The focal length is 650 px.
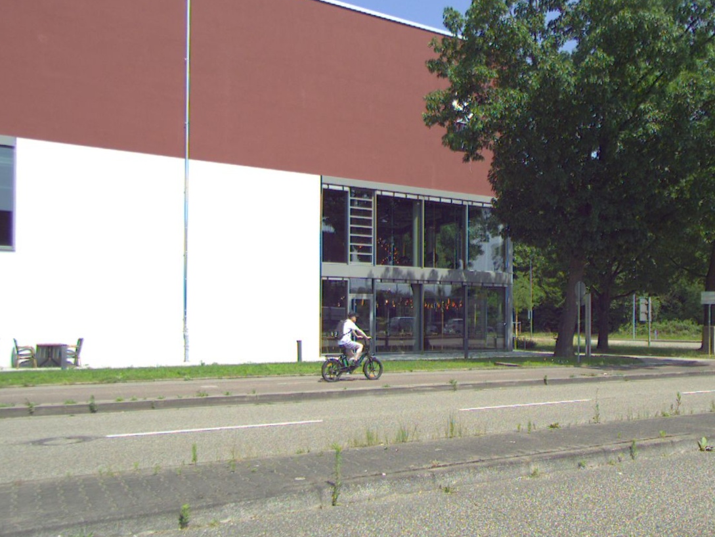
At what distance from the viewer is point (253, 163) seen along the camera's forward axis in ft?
85.0

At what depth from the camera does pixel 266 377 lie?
15654 millimetres

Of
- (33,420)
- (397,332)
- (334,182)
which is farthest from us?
(397,332)

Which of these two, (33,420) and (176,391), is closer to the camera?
(33,420)

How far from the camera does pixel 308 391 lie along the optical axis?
14079mm

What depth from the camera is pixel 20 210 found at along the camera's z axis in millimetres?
22268

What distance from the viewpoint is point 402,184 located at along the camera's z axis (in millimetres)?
28694

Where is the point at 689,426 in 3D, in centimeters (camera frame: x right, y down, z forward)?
(376, 172, 697)

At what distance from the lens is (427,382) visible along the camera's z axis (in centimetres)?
1546

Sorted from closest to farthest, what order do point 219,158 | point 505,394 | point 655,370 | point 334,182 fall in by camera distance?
point 505,394
point 655,370
point 219,158
point 334,182

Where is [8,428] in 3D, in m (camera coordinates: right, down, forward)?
(-4.89, 2.17, 9.43)

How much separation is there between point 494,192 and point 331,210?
1069 centimetres

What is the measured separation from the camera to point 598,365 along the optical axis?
1991 centimetres

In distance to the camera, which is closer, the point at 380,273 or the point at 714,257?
the point at 380,273

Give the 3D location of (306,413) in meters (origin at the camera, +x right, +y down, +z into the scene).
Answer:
(-0.80, 2.23, 10.34)

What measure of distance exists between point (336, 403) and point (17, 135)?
16.3 meters

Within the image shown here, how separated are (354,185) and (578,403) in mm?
18215

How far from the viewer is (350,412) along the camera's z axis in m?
10.6

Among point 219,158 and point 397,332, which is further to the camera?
point 397,332

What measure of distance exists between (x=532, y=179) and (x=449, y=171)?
8.27 metres

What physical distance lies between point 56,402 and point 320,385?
203 inches

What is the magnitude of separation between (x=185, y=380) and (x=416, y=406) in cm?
595

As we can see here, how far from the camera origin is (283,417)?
32.4 feet
